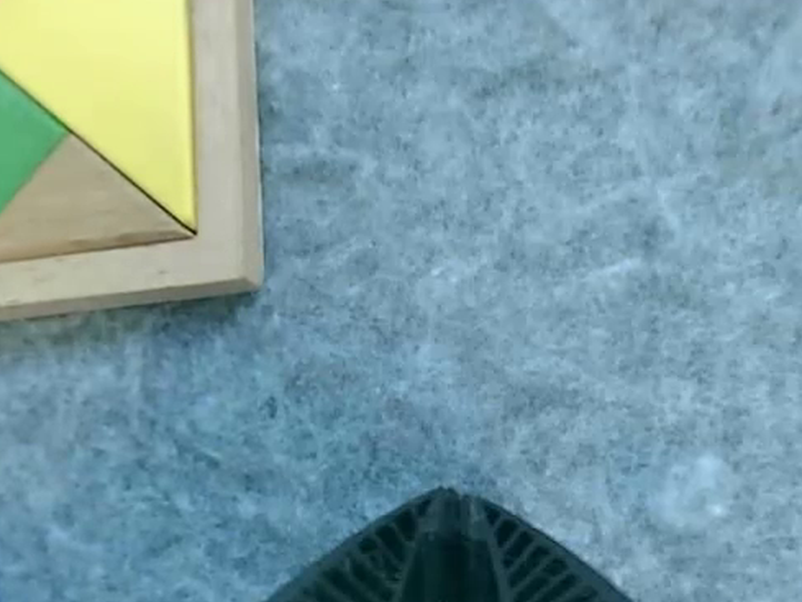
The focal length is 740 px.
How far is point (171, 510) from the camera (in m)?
0.143
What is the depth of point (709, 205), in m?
0.141
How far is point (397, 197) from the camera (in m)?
0.148
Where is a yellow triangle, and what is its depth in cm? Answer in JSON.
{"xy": [99, 46], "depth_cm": 14.9}
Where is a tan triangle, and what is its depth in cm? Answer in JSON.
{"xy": [77, 207], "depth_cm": 14.5}
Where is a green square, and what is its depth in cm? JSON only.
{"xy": [12, 133], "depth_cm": 14.7}
